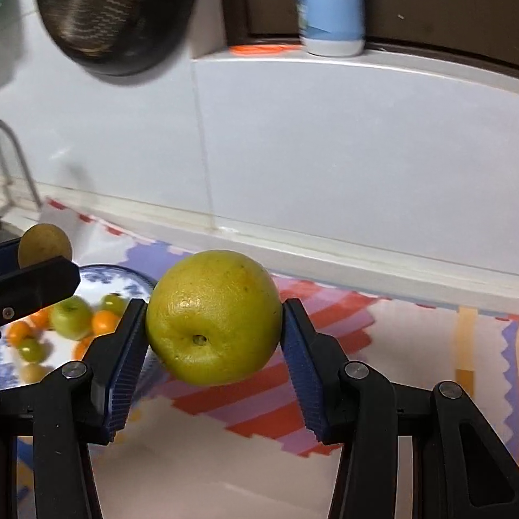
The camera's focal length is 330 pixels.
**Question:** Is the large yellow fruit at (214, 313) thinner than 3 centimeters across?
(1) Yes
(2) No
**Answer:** 2

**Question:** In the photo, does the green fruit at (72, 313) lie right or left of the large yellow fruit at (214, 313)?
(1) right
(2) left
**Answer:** 2

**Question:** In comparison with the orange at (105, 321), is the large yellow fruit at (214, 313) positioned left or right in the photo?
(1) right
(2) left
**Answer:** 1

